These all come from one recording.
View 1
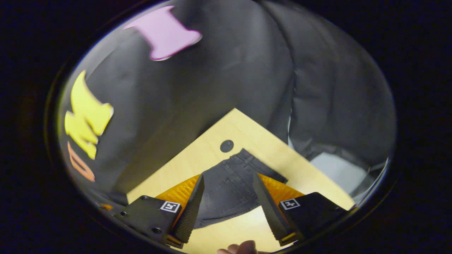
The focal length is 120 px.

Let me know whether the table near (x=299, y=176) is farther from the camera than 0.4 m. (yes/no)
No
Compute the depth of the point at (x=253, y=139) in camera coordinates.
0.314 m
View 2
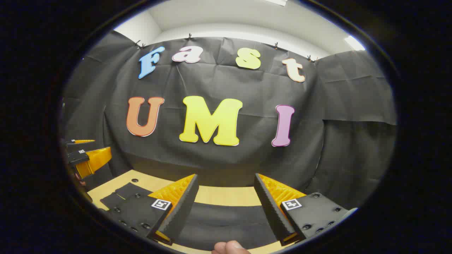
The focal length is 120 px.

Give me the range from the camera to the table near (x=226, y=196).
0.590 m
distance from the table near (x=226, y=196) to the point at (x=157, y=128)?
0.631 m
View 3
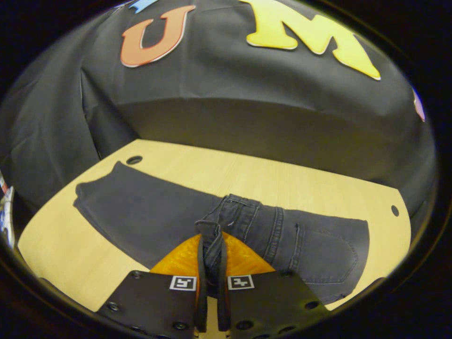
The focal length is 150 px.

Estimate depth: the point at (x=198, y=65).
0.318 m
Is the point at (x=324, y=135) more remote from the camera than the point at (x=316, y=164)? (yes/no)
No
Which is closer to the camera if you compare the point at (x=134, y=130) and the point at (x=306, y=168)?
The point at (x=306, y=168)
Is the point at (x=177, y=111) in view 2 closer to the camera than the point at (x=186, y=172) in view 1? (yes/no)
No
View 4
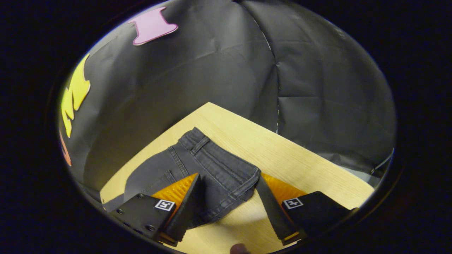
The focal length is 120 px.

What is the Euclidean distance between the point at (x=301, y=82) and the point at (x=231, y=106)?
0.373 m
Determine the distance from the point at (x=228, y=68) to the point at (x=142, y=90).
0.313 m
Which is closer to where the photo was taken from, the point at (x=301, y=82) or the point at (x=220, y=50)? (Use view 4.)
The point at (x=220, y=50)
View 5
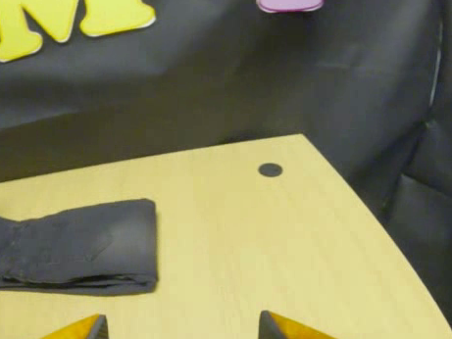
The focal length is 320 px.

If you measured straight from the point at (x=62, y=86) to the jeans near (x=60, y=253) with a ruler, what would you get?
0.413 m
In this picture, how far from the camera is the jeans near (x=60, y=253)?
0.439 m
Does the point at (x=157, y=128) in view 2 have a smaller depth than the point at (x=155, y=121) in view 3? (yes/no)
No
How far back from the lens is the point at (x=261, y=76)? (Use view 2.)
0.661 m
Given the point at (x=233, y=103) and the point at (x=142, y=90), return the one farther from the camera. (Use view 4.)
The point at (x=233, y=103)
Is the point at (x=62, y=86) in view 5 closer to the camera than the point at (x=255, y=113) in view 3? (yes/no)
No
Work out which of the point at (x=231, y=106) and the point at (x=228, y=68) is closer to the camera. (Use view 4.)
The point at (x=228, y=68)
